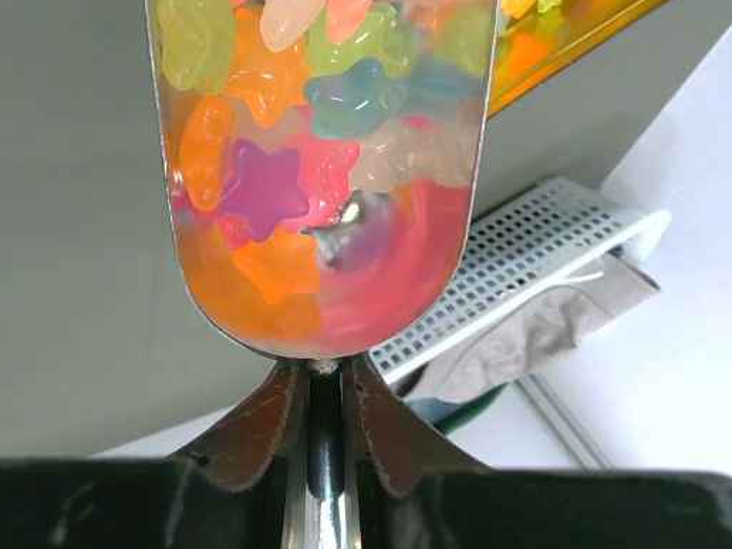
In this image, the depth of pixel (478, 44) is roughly 4 inches.
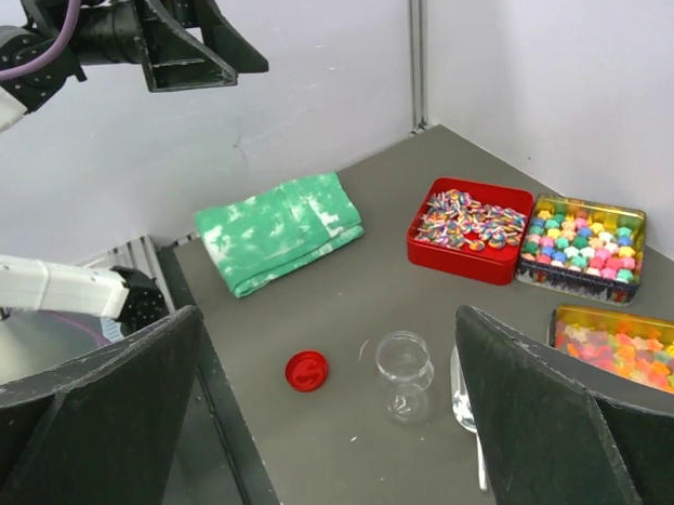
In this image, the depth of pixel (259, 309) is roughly 29 inches.
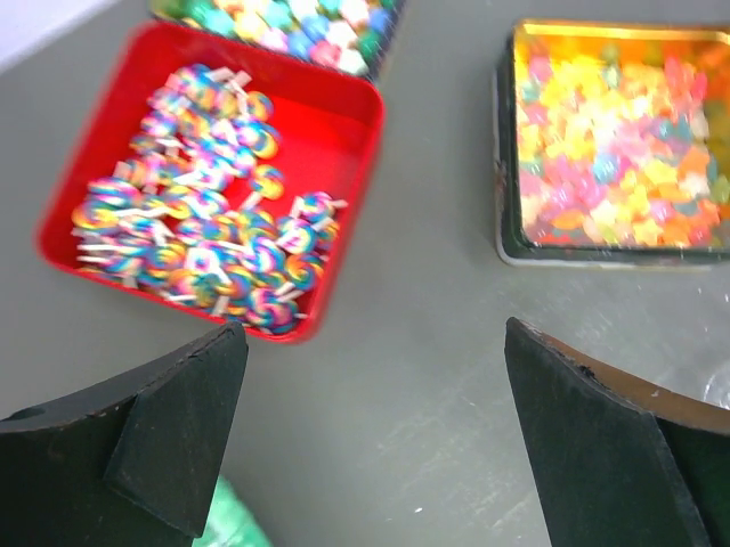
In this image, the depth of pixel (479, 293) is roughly 13 inches.
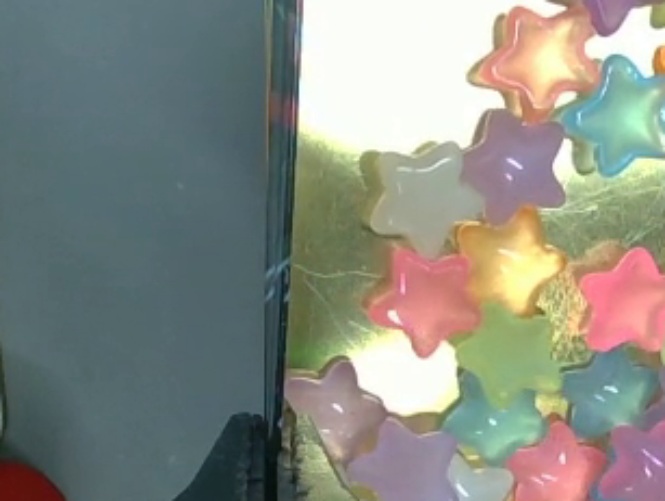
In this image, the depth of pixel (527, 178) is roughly 7 inches.
